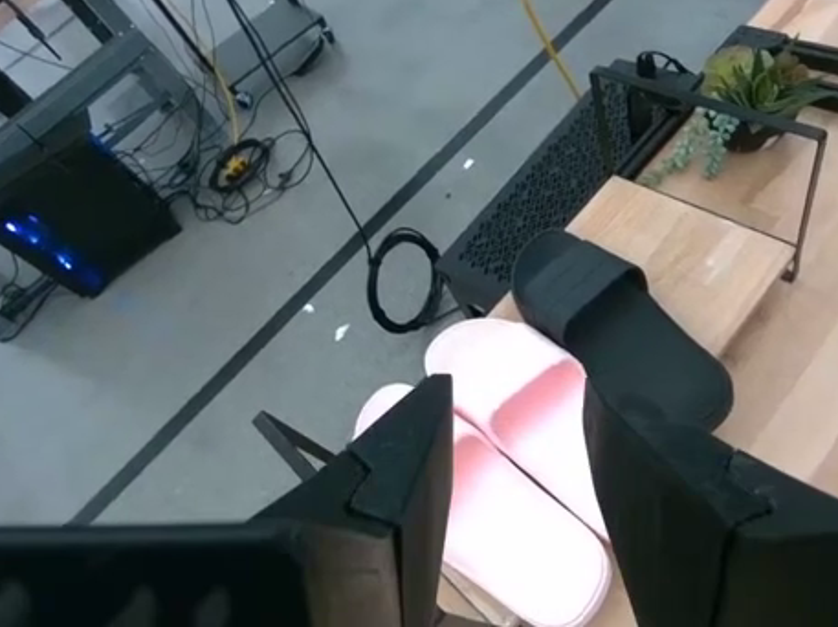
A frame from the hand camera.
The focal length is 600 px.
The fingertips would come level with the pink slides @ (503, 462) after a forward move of 0.30 m.
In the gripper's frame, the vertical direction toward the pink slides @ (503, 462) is down.
